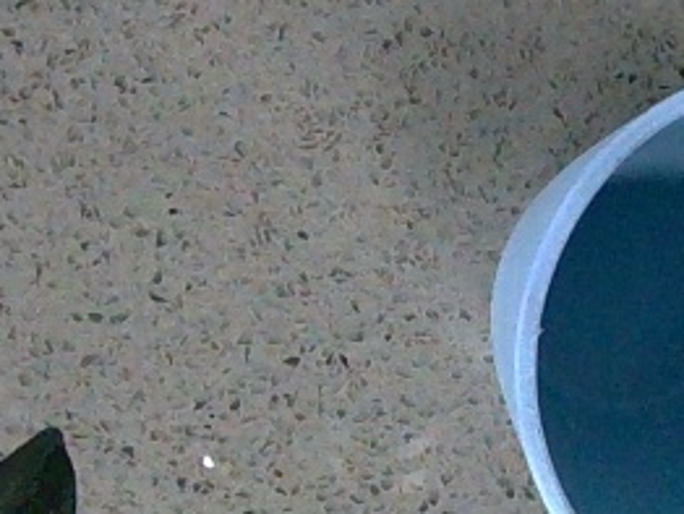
The spot at (275, 332) is at a depth of 0.23 m.
In the real scene, the spot at (275, 332) and the spot at (69, 53) are separated by 0.08 m, point to point.
Taking depth into account, the spot at (27, 476) and the spot at (424, 356) are 0.15 m apart.
Seen from the camera, the spot at (95, 230) lies further off than the spot at (27, 476) by about 0.14 m.
Measured from the camera, the spot at (424, 356) is 0.23 m away.
From where the picture was taken, the spot at (69, 53) is about 0.23 m away.
From where the picture was taken, the spot at (129, 105) is about 0.23 m away.
The camera sees the spot at (131, 97) at a depth of 0.23 m.
